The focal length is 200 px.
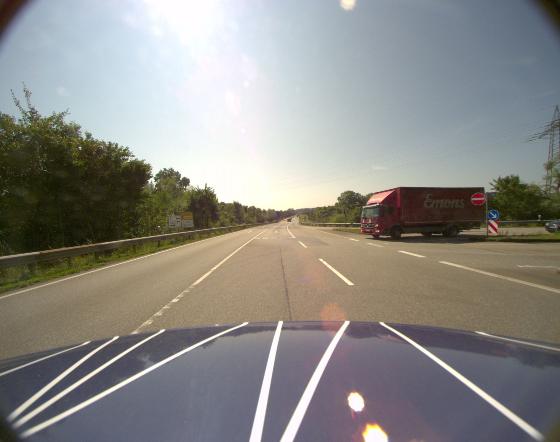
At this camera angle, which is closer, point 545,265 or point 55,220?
point 545,265

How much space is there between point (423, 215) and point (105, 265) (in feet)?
58.4

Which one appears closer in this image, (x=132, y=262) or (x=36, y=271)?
(x=36, y=271)

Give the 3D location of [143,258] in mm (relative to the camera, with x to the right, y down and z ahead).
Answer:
(-6086, 1581, 8717)

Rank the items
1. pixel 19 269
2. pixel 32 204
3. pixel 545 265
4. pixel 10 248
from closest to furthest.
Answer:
pixel 19 269 → pixel 545 265 → pixel 10 248 → pixel 32 204

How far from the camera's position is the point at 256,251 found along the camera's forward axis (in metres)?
10.3

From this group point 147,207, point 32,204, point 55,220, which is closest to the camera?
point 32,204

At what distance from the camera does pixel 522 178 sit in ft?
112

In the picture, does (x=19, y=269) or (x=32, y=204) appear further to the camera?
(x=32, y=204)

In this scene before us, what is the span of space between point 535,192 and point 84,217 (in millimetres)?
56420

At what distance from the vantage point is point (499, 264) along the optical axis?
6.53 m

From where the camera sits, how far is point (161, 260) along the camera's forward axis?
8429 millimetres

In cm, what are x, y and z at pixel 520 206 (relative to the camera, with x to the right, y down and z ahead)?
(3812, -274, 3135)

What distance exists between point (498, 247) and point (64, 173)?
71.4ft

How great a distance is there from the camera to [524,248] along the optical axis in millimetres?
9014

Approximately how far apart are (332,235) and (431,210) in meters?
7.58

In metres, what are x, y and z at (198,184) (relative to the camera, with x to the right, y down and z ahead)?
(-11.29, -5.23, 26.81)

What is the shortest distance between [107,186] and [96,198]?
3.74 ft

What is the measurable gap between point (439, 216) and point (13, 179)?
23.8 meters

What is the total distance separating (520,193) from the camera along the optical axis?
29.5m

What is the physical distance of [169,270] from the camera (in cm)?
656

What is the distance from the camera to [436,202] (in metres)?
13.8

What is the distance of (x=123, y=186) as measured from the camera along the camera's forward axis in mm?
13445
